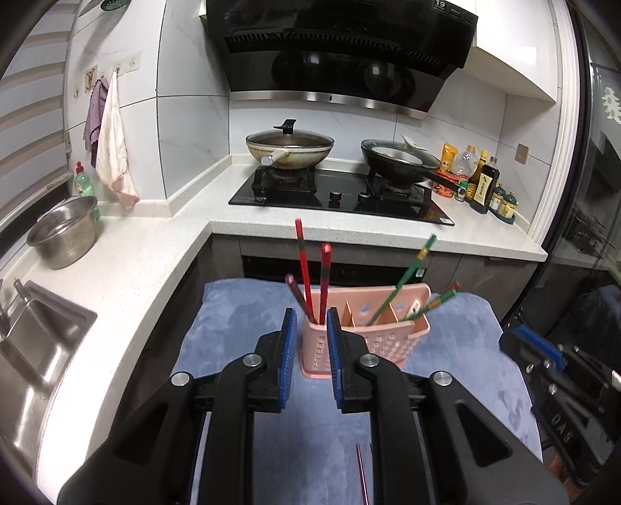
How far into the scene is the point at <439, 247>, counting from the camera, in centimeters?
65.3 cm

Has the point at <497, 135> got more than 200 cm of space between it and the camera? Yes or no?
No

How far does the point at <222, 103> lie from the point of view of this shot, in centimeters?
85.2 cm

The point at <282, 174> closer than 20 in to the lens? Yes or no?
No

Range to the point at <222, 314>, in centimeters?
43.2 cm

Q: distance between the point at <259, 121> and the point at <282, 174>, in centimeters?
38.1 cm

